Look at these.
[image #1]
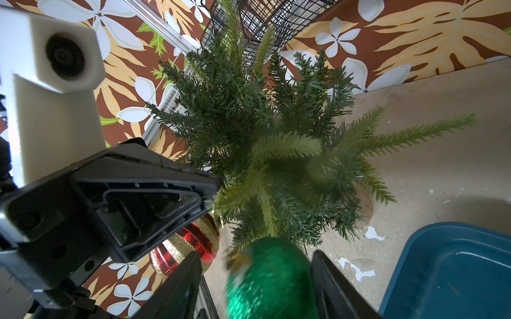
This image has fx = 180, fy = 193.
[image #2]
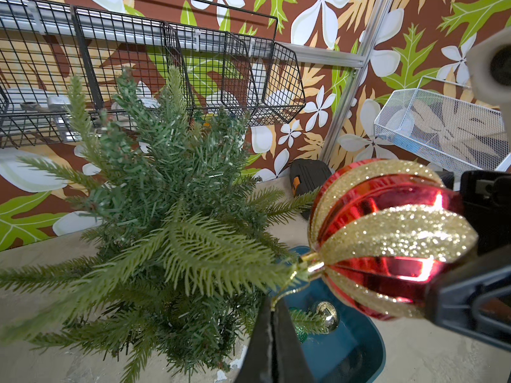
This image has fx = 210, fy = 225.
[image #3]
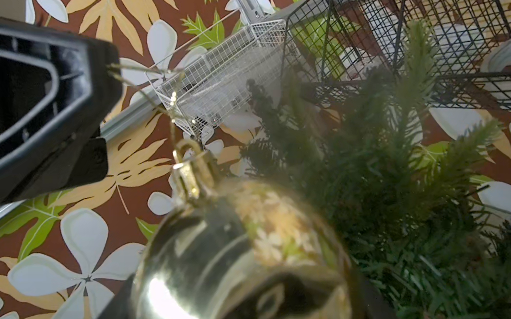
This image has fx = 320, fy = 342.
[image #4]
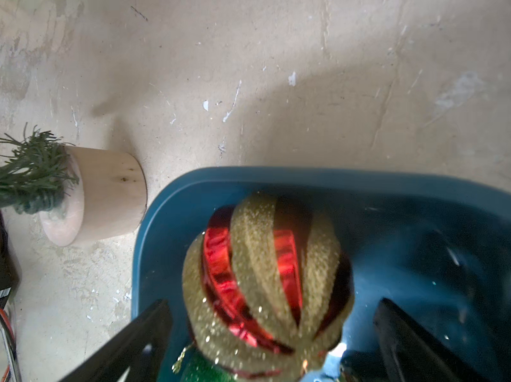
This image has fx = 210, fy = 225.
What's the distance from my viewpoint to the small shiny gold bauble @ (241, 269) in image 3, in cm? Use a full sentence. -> The distance between the lens and the small shiny gold bauble @ (241, 269) in image 3 is 6.8 centimeters.
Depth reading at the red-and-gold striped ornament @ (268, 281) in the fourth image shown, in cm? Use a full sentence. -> The depth of the red-and-gold striped ornament @ (268, 281) in the fourth image shown is 7.0 centimeters.
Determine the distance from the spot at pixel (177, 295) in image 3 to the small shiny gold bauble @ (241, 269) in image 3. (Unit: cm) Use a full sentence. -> The Euclidean distance from the spot at pixel (177, 295) in image 3 to the small shiny gold bauble @ (241, 269) in image 3 measures 1.5 centimeters.
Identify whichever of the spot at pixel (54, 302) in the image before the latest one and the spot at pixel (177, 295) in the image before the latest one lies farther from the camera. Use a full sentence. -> Ranking the spot at pixel (54, 302) in the image before the latest one and the spot at pixel (177, 295) in the image before the latest one by depth, the farther comes out as the spot at pixel (54, 302) in the image before the latest one.
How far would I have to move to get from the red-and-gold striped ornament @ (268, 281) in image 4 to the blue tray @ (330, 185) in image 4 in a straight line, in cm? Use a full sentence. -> As the crow flies, the red-and-gold striped ornament @ (268, 281) in image 4 to the blue tray @ (330, 185) in image 4 is 3.5 centimeters.
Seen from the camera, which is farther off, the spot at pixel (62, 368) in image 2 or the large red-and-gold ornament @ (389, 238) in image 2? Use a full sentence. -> Of the pair the spot at pixel (62, 368) in image 2 and the large red-and-gold ornament @ (389, 238) in image 2, the one farther out is the spot at pixel (62, 368) in image 2.
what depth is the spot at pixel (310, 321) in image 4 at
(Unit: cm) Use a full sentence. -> The camera is separated from the spot at pixel (310, 321) in image 4 by 6.6 centimeters.
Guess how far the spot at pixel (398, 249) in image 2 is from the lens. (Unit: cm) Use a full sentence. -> The camera sees the spot at pixel (398, 249) in image 2 at a depth of 7.7 centimeters.
